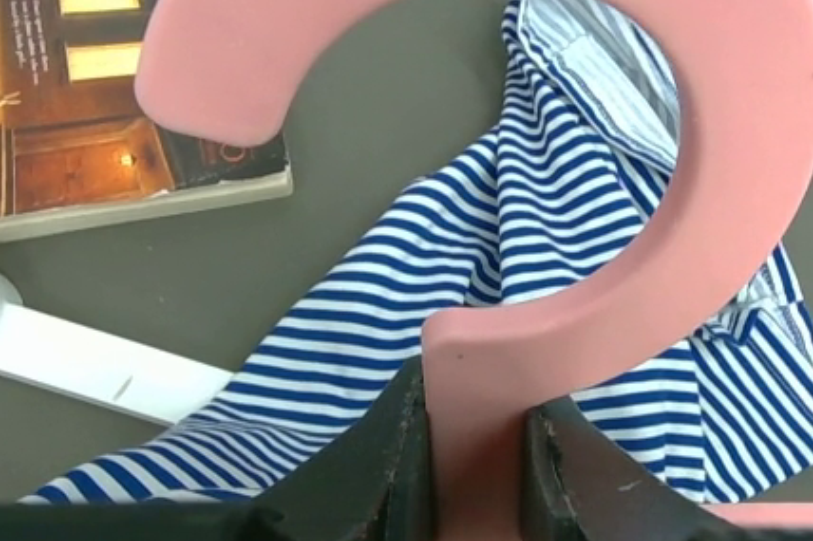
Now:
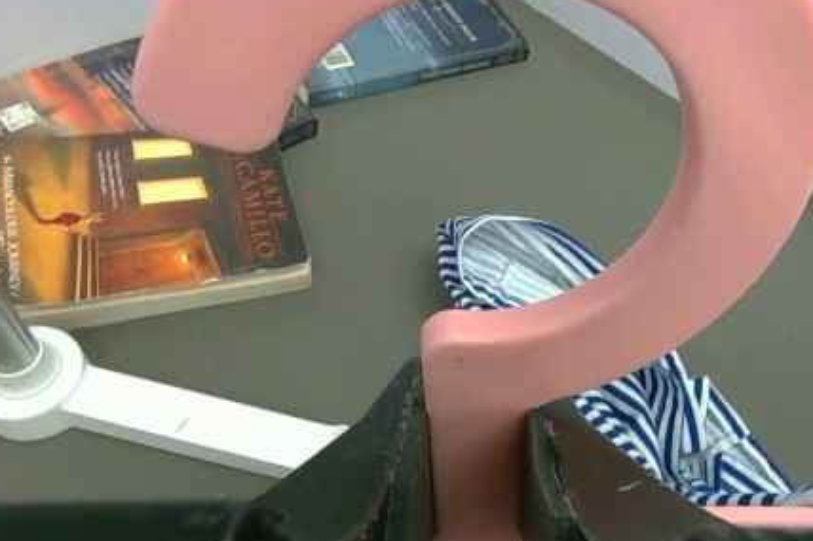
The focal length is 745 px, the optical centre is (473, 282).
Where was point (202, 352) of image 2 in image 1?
[154, 280]
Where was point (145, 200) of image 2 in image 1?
[76, 74]
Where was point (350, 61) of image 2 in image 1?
out of view
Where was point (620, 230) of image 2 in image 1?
hidden
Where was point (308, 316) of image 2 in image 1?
[287, 235]
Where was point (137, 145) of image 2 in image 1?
out of view
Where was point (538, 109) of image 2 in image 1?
out of view
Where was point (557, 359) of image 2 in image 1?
moved
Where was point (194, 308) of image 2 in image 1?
[145, 220]
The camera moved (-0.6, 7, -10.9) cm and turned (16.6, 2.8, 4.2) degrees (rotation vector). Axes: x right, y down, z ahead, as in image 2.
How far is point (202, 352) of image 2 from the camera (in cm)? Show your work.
Same point in image 1: (154, 280)
Lens distortion: small
Corrected for the turn = (154, 280) rotated by (-16.6, -2.8, -4.2) degrees = (102, 532)
Shift in y = 532 - 352 = 180 px
Pixels from centre = 532 - 282 = 250 px
Depth = (focal length · move down - pixels from centre · move ahead) / shift = (745 · 7 - 250 · (-10.9)) / 180 = (5215 - (-2725)) / 180 = 7940 / 180 = 44.1 cm
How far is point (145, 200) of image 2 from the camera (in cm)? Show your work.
Same point in image 1: (76, 74)
Lens distortion: small
Corrected for the turn = (76, 74) rotated by (-16.6, -2.8, -4.2) degrees = (35, 323)
Shift in y = 323 - 200 = 123 px
Pixels from centre = 323 - 282 = 41 px
Depth = (focal length · move down - pixels from centre · move ahead) / shift = (745 · 7 - 41 · (-10.9)) / 123 = (5215 - (-446.9)) / 123 = 5661.9 / 123 = 46.0 cm
